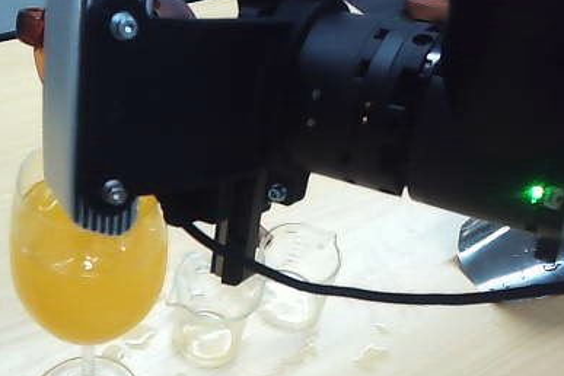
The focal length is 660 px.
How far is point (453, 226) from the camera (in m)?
0.598
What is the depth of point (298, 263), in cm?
54.5
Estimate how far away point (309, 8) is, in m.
0.222
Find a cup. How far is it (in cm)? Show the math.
Position in the image: (214, 309)
Edge pixels: (169, 296), (244, 327)
Apparent size = √((244 − 169)² + (327 − 296)²) = 81 px
True size ≈ 6.2 cm
Distance from the camera = focal length × true size ÷ apparent size = 660 × 6.2 ÷ 81 = 50.5 cm
